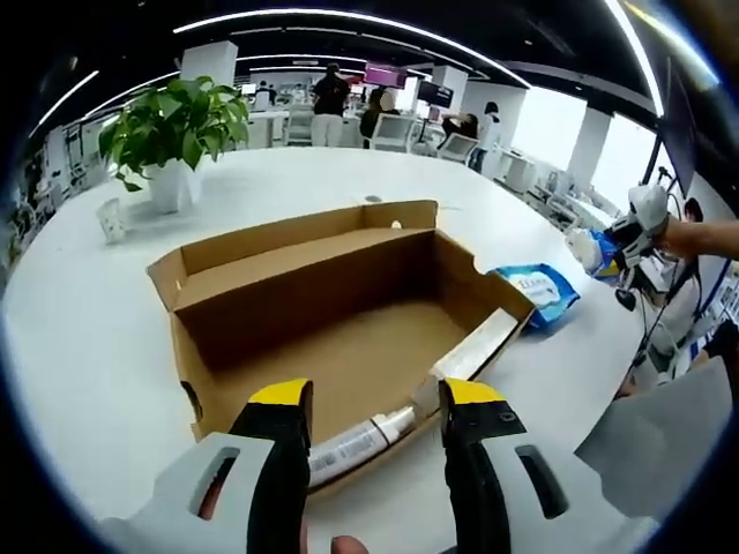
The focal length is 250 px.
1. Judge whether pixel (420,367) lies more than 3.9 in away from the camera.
yes
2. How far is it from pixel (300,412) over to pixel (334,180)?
~24.4 in
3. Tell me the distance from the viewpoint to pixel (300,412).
~3.1 in
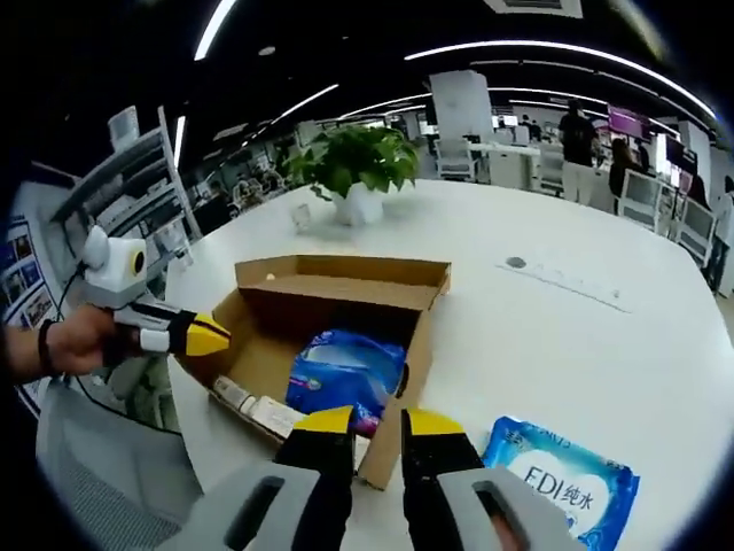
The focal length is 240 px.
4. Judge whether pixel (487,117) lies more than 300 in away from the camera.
no
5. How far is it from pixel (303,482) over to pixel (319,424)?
~1.3 in
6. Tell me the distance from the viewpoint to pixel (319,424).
~3.2 in
